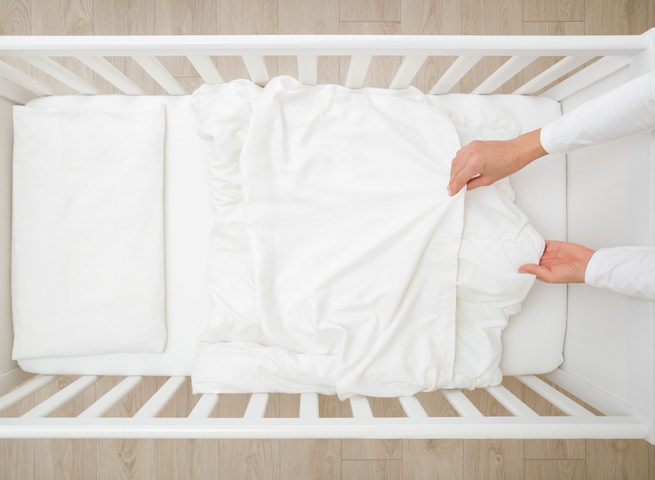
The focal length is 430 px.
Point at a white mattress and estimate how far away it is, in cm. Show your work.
Location: (195, 223)
Endpoints: (18, 361), (564, 235)
Span in pixels = √((564 - 18)² + (361 - 235)²) = 560 px
Actual span ≈ 124.1 cm
Depth = focal length × actual span / span in pixels = 430 × 124.1 / 560 = 95.3 cm
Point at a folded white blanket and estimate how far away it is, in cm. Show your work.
Location: (346, 245)
Endpoints: (213, 87), (470, 386)
Span in pixels = √((470 - 213)² + (386 - 87)²) = 394 px
Actual span ≈ 76.6 cm
Depth = focal length × actual span / span in pixels = 430 × 76.6 / 394 = 83.6 cm
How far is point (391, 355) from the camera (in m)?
0.82
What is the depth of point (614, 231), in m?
0.84
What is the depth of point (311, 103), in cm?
86.1
